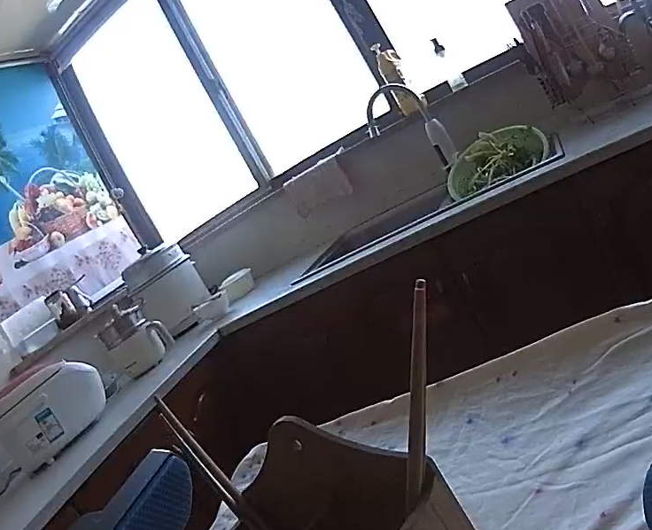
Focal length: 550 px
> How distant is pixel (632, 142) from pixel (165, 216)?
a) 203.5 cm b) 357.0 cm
a
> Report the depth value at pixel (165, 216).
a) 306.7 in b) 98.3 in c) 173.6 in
b
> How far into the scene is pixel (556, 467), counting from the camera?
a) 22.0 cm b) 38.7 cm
b
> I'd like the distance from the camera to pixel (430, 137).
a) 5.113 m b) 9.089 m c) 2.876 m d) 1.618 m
d
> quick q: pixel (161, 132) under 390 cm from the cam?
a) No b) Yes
b
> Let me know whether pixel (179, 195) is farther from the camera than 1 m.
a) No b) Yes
b
